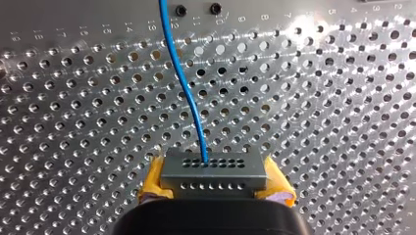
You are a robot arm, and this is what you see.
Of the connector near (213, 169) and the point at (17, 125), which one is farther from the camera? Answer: the point at (17, 125)
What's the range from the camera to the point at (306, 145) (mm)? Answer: about 305mm
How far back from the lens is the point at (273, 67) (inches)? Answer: about 10.9in
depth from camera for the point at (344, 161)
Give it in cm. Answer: about 31.2cm
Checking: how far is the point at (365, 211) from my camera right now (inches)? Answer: about 13.2in
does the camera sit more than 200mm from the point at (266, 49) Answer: yep
